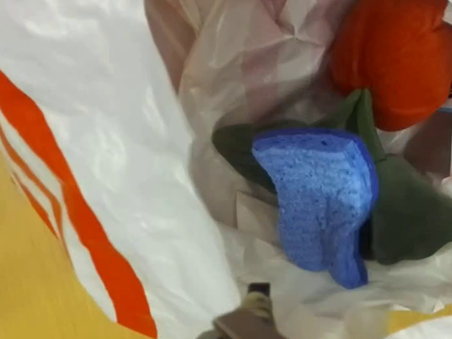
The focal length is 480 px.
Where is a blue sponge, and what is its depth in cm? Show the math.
Location: (316, 160)
Edge pixels: (278, 220), (378, 188)
Size in the image = √((378 − 278)² + (220 − 188)²) = 105 px
Physical size ≈ 6.4 cm
Depth = focal length × physical size / size in the image = 480 × 6.4 / 105 = 29.3 cm
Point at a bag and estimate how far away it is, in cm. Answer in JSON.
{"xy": [108, 81], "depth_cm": 14.5}
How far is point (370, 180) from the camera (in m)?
0.271
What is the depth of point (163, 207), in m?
0.167
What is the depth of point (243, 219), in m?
0.346
